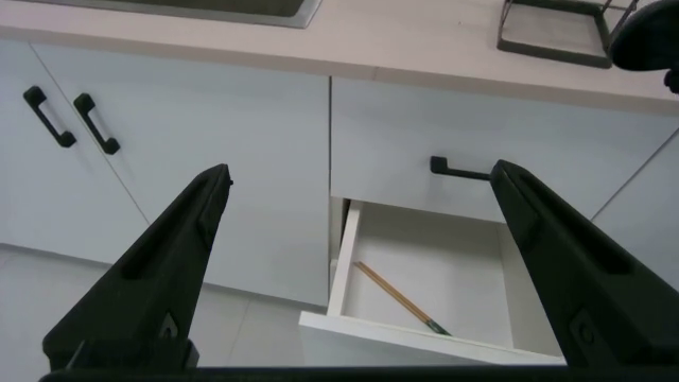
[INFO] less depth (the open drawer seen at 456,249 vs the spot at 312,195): The spot at 312,195
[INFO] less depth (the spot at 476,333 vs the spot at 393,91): The spot at 393,91
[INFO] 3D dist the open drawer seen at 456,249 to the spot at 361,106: 37.8 cm
